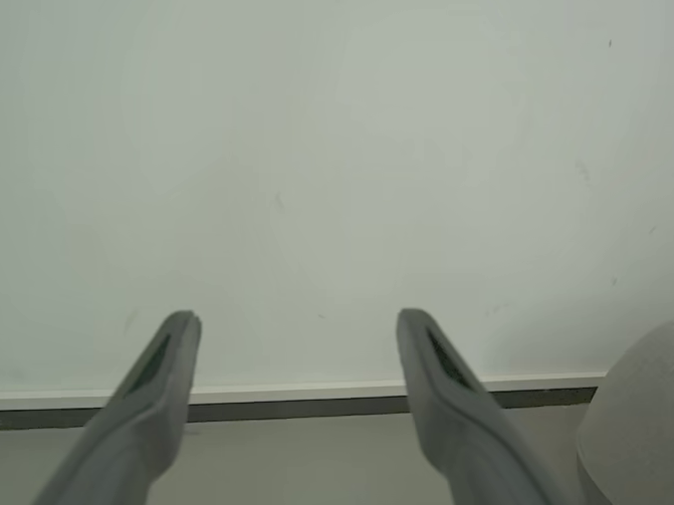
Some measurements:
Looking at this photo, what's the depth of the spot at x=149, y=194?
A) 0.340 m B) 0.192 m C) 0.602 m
C) 0.602 m
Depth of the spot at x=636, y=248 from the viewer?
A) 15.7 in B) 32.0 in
B) 32.0 in
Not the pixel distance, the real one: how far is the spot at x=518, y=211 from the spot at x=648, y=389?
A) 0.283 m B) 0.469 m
A) 0.283 m
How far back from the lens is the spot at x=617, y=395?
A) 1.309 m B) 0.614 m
B) 0.614 m
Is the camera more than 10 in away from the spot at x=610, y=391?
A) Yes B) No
A) Yes
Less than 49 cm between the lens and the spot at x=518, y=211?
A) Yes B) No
B) No
